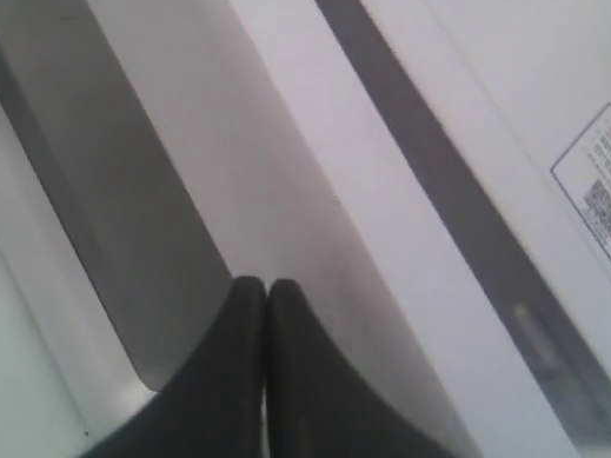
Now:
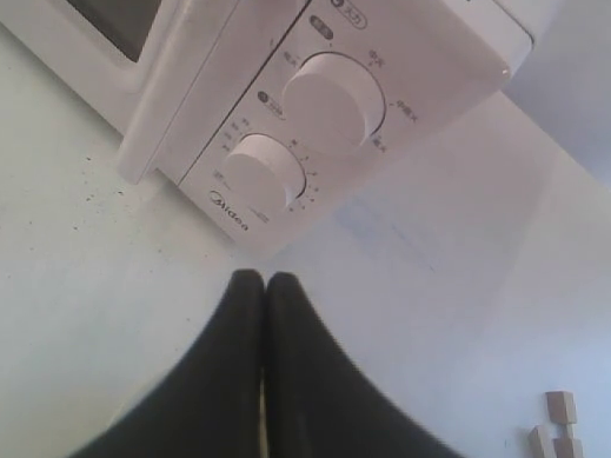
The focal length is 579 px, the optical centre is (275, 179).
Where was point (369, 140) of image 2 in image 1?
out of view
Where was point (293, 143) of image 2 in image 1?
out of view
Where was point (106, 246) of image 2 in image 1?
out of view
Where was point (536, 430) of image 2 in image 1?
out of view
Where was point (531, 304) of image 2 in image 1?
out of view
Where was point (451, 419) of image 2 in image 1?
out of view
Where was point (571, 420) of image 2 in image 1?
out of view
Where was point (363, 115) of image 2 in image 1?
out of view
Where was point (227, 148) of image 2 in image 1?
out of view
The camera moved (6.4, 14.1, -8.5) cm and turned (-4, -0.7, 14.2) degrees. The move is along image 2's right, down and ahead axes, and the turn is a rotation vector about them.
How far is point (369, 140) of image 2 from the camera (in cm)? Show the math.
Same point in image 1: out of view, so can't triangulate
Depth: about 27.9 cm
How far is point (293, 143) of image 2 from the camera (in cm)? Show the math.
Same point in image 1: out of view, so can't triangulate
Depth: about 31.1 cm
